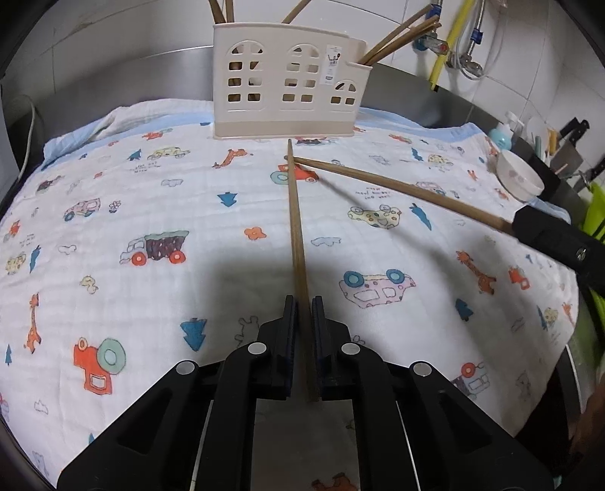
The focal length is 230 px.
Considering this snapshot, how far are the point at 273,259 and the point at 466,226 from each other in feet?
0.68

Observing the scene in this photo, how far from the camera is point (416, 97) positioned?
0.40 meters

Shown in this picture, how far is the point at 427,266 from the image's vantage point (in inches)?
6.45

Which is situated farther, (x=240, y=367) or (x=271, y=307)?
(x=271, y=307)

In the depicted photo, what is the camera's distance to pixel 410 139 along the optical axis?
348 mm

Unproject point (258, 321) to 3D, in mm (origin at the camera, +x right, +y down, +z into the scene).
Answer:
(-25, 42, 120)

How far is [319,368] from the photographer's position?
0.239ft

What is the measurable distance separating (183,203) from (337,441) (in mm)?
191

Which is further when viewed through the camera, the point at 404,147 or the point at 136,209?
the point at 404,147

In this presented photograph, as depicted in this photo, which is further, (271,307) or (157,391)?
(271,307)

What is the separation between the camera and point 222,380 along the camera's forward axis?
6.0 centimetres

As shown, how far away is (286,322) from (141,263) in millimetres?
107

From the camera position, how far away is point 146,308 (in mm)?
109

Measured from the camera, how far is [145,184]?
0.573 ft

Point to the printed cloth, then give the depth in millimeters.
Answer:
(151,196), 165 millimeters

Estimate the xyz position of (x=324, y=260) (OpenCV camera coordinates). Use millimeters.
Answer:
(13, 10, 153)

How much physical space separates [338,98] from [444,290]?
0.805 ft

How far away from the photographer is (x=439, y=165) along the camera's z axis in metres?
0.30
